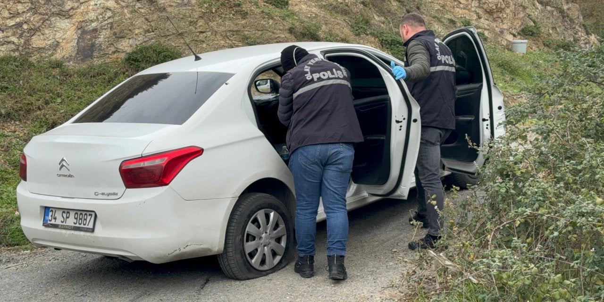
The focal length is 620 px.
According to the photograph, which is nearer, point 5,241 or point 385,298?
point 385,298

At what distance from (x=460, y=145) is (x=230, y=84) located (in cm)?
284

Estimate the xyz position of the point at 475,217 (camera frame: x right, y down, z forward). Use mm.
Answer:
(1130, 432, 4047)

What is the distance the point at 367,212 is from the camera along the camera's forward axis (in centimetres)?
637

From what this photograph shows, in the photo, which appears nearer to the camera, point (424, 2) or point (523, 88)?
point (523, 88)

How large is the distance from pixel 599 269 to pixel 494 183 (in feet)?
3.28

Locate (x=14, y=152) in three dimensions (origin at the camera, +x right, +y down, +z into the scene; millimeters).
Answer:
(-3594, 15, 7762)

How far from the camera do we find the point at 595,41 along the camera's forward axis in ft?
75.8

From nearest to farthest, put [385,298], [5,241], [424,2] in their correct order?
[385,298], [5,241], [424,2]

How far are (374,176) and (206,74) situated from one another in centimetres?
169

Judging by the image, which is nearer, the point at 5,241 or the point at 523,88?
the point at 523,88

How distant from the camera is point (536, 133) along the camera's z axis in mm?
4277

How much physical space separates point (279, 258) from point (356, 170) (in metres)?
1.23

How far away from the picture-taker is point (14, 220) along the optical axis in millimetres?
6133

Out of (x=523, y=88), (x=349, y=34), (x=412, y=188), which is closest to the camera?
(x=523, y=88)

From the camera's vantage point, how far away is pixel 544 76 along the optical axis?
207 inches

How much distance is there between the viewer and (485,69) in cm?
613

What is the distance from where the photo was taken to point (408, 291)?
3.89 m

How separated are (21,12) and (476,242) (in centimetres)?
928

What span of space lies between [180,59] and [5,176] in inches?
117

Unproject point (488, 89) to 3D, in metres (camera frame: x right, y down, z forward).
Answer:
(1.85, -0.61, 6.14)

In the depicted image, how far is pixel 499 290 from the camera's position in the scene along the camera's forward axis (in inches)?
134

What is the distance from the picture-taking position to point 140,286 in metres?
4.67
